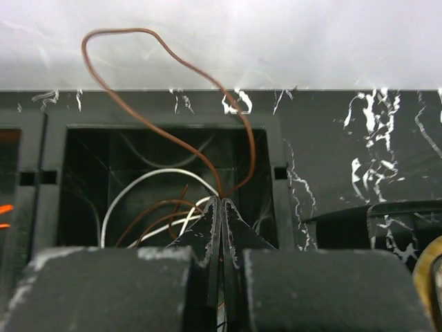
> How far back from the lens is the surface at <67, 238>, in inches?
5.1in
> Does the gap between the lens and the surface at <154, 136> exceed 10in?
no
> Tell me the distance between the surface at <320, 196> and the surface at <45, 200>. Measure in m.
0.192m
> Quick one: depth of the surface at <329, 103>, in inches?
9.9in
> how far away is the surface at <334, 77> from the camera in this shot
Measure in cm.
23.9cm
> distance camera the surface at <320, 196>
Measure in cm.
22.6cm
